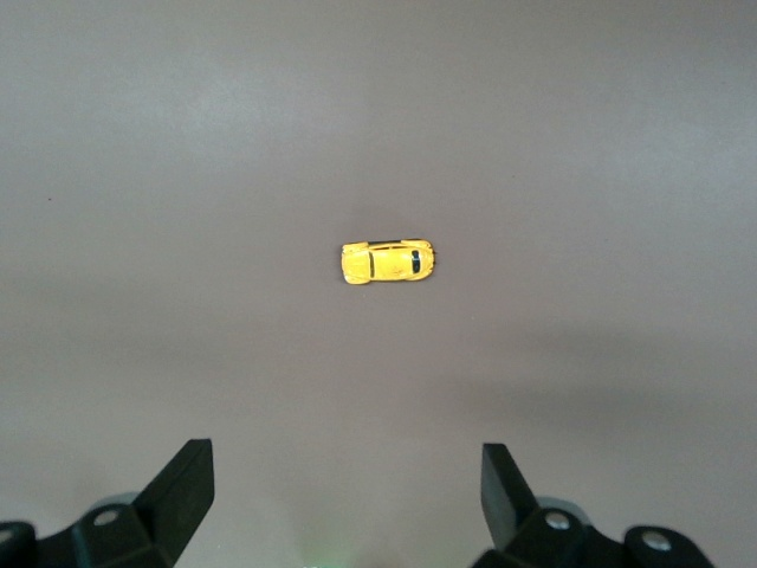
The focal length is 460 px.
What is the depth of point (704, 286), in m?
0.523
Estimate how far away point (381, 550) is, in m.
0.619
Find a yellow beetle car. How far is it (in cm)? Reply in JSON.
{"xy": [385, 259], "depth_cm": 51.3}
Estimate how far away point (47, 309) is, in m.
0.587
